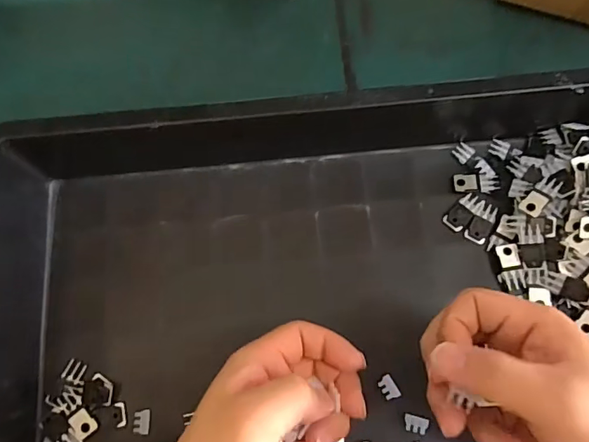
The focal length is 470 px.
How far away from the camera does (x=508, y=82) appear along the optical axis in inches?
12.90

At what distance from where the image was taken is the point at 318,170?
1.257 feet

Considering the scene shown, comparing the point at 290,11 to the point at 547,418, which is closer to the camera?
the point at 547,418

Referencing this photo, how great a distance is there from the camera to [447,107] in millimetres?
398

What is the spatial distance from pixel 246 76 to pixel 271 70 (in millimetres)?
24

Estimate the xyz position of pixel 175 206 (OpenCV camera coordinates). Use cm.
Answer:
(-9.6, -1.2, 37.7)

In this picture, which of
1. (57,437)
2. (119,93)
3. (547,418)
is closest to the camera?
(547,418)

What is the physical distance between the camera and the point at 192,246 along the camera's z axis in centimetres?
37.2

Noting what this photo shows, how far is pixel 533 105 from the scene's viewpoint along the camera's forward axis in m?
0.383

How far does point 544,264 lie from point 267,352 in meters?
0.223

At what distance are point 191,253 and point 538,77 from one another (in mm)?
287

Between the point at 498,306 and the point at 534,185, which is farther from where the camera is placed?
the point at 534,185

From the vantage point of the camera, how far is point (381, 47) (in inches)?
16.78

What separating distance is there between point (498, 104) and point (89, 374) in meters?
0.386

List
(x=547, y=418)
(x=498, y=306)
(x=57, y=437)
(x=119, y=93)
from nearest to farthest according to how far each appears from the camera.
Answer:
(x=547, y=418), (x=498, y=306), (x=57, y=437), (x=119, y=93)

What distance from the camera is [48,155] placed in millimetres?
385

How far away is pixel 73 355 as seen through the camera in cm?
34.2

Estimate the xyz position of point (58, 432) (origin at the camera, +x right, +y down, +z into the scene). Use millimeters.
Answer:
(-164, 147, 324)

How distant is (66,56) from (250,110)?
0.234m

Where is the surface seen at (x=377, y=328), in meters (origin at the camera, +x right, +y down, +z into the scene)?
(0.062, 0.080, 0.350)

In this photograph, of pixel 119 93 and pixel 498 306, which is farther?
pixel 119 93

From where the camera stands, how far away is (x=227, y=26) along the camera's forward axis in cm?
45.0

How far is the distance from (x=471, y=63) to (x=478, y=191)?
0.124m
